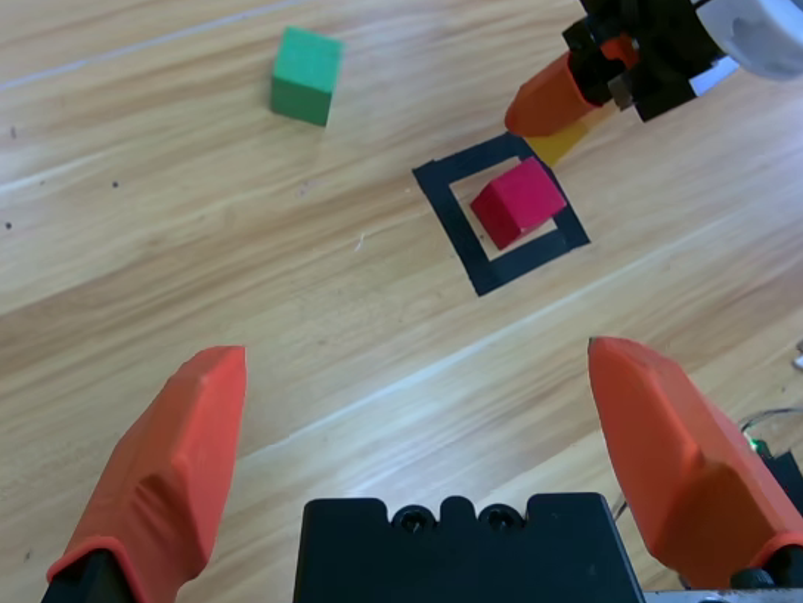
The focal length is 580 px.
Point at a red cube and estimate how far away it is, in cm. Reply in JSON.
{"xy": [520, 200], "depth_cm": 38.2}
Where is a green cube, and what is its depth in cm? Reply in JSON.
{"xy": [310, 56], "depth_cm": 37.2}
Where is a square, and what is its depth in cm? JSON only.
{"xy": [487, 274], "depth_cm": 41.0}
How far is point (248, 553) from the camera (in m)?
0.34
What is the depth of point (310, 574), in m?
0.07
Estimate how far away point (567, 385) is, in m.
0.41
